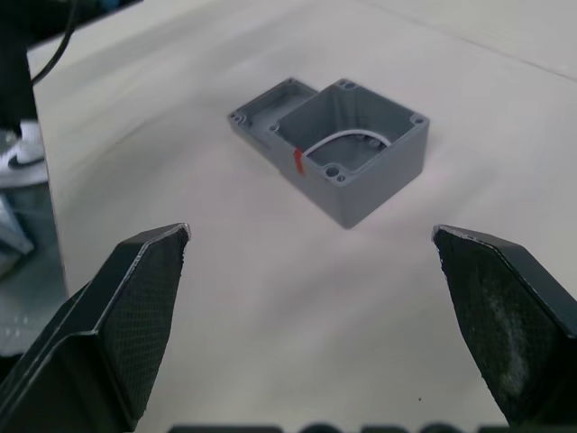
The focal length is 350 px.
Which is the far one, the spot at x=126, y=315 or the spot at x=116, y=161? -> The spot at x=116, y=161 is the more distant one.
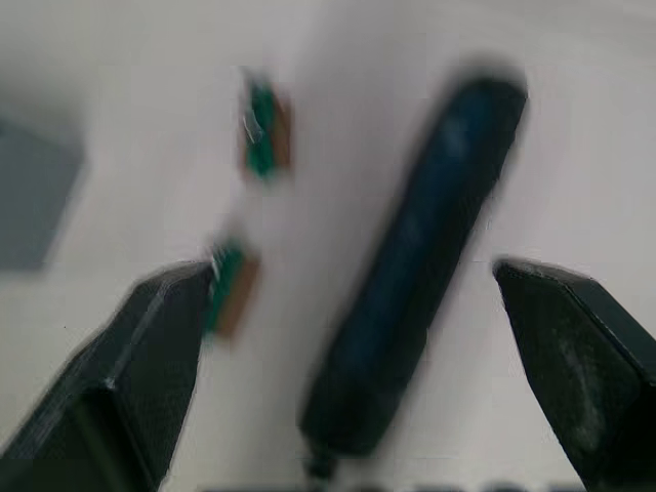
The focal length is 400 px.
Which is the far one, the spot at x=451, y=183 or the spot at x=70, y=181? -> The spot at x=70, y=181 is the more distant one.
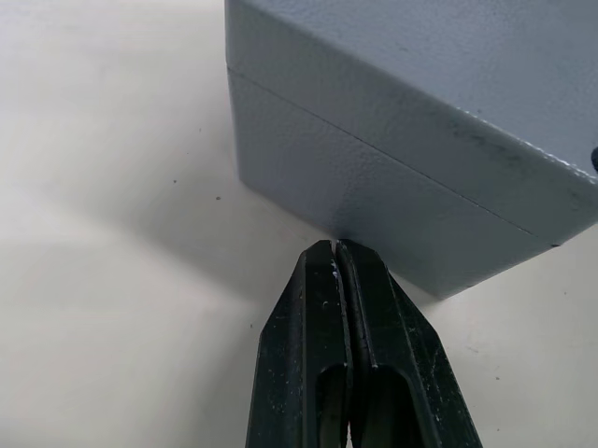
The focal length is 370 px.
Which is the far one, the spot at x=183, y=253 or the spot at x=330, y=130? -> The spot at x=183, y=253 is the more distant one.
